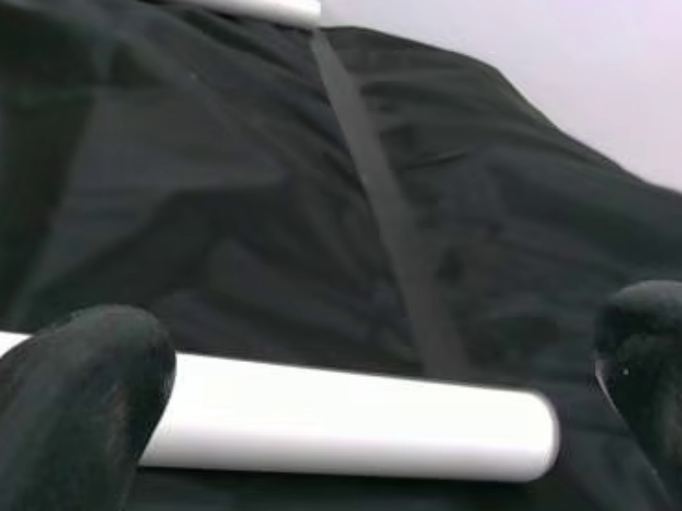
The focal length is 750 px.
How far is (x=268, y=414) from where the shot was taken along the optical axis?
0.561ft

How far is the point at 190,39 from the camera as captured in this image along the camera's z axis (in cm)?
46.6

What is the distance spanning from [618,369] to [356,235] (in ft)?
0.650

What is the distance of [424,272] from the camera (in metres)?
0.281

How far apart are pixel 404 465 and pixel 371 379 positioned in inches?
0.88

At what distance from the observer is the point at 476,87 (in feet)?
1.709

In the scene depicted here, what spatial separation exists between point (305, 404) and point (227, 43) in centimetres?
36.7

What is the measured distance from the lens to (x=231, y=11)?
573 mm

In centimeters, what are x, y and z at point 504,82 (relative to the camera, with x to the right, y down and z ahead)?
(12.1, -13.0, 56.2)

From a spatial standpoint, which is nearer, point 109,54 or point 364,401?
point 364,401

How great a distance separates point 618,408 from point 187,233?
0.182 m

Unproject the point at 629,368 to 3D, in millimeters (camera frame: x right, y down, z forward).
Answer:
(36, 14, 94)

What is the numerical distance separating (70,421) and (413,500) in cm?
12.7

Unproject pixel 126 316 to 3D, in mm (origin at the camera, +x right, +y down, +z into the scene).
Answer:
(-26, 7, 90)

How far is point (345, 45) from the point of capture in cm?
56.5

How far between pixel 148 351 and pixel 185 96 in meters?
0.299

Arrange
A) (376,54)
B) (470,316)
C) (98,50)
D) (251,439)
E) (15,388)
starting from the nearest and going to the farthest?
(15,388), (251,439), (470,316), (98,50), (376,54)

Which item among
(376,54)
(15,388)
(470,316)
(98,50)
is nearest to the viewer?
(15,388)

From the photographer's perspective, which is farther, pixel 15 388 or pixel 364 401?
pixel 364 401

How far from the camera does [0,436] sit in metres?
0.062

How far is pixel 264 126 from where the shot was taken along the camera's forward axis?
36.6cm

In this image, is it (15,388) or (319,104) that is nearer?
(15,388)

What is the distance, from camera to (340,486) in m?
0.178
